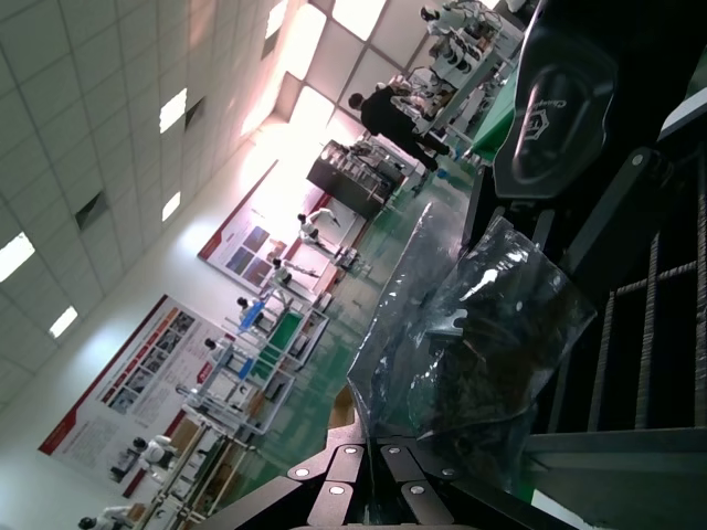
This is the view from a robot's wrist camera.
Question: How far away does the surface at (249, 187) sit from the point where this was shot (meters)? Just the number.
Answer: 9.69

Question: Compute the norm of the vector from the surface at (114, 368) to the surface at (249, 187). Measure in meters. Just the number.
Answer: 4.54

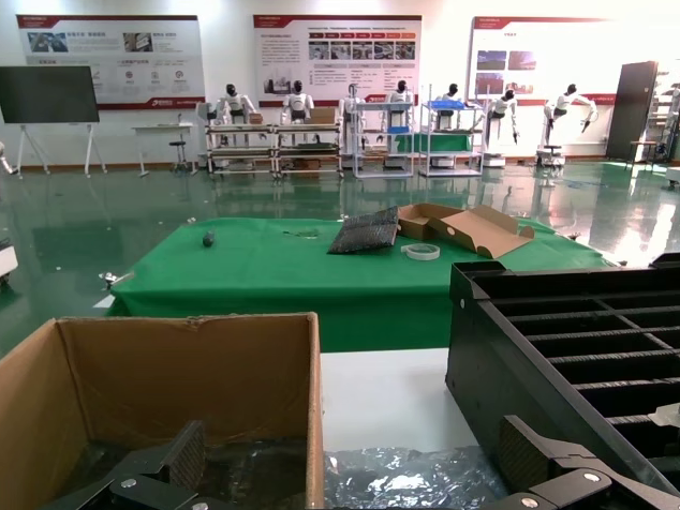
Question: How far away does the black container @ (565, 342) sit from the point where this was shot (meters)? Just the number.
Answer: 0.41

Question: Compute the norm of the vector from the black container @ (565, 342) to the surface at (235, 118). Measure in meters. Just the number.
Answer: 7.23

